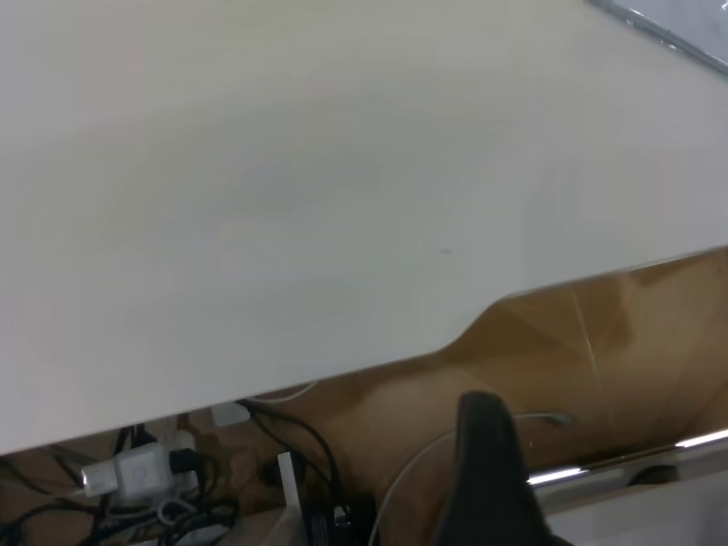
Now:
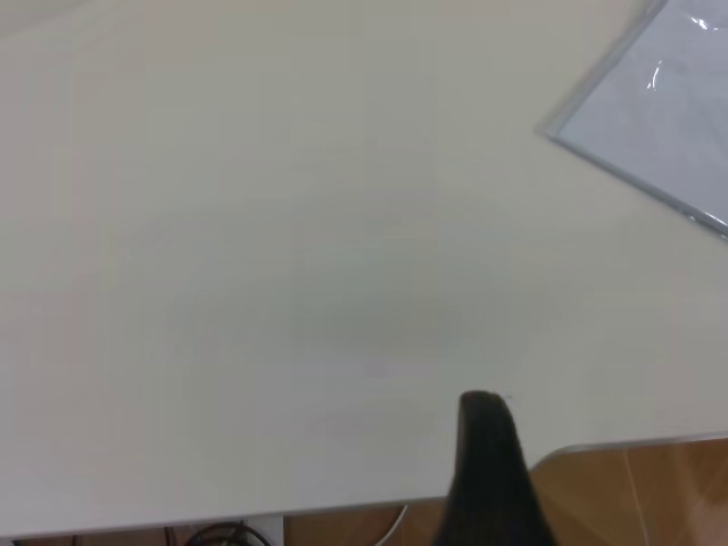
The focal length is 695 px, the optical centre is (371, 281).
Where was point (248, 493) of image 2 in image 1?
[187, 387]
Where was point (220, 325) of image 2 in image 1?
[121, 211]
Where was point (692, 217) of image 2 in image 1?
[629, 22]
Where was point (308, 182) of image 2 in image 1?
[193, 24]
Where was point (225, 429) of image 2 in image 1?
[150, 325]
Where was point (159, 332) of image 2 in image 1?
[53, 227]
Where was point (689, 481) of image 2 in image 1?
hidden
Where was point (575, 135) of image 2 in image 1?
out of view
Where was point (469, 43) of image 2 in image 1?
out of view
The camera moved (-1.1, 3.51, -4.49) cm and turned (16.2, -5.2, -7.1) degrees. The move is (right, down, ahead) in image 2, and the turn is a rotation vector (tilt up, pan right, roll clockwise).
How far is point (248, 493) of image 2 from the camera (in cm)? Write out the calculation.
Match in image 1: (187, 387)
Lens distortion: small
With the camera's turn undone = (187, 387) rotated by (-16.2, 5.2, 7.1) degrees = (216, 576)
Disparity in y = 576 - 493 = 83 px
Pixels from centre = 576 - 281 = 295 px
Depth = (focal length * move down - pixels from centre * move ahead) / disparity = (695 * 3.51 - 295 * (-4.49)) / 83 = (2439.45 - (-1324.55)) / 83 = 3764 / 83 = 45.3 cm
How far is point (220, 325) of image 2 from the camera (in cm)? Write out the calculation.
Match in image 1: (121, 211)
Lens distortion: small
With the camera's turn undone = (121, 211) rotated by (-16.2, 5.2, 7.1) degrees = (187, 382)
Disparity in y = 382 - 325 = 57 px
Pixels from centre = 382 - 281 = 101 px
Depth = (focal length * move down - pixels from centre * move ahead) / disparity = (695 * 3.51 - 101 * (-4.49)) / 57 = (2439.45 - (-453.49)) / 57 = 2892.94 / 57 = 50.8 cm
